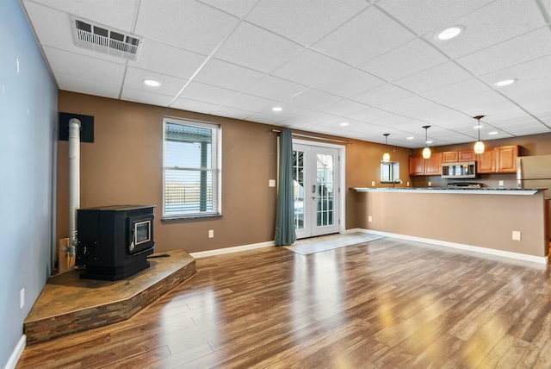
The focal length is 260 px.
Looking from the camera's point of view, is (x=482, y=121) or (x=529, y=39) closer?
(x=529, y=39)

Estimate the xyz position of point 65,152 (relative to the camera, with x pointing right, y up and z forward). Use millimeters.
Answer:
(-2735, 419, 3361)

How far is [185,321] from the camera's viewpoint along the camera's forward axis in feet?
7.76

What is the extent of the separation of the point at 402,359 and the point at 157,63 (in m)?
3.38

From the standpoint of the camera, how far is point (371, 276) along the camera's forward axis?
3523 mm

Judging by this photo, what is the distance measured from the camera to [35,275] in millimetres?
2338

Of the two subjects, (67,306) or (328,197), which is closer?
(67,306)

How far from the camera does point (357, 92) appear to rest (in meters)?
3.51

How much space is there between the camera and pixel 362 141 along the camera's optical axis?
7.08 m

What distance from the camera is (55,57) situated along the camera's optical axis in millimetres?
2566

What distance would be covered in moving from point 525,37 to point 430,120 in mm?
2910

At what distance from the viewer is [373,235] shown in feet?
20.8

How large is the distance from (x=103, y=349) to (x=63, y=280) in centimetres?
132

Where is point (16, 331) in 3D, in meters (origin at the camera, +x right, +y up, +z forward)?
(-1.84, -1.05, 1.84)

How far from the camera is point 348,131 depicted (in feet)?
19.5

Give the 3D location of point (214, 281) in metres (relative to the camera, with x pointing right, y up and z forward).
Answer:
(-0.78, -1.25, 3.33)

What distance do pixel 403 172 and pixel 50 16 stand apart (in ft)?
28.7

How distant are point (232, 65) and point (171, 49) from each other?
60 cm

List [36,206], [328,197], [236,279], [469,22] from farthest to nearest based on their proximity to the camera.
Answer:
[328,197] > [236,279] > [36,206] > [469,22]

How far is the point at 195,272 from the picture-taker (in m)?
3.62

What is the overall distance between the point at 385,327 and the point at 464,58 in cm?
266

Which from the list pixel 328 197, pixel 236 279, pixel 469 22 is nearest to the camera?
pixel 469 22

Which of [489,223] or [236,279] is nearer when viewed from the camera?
[236,279]
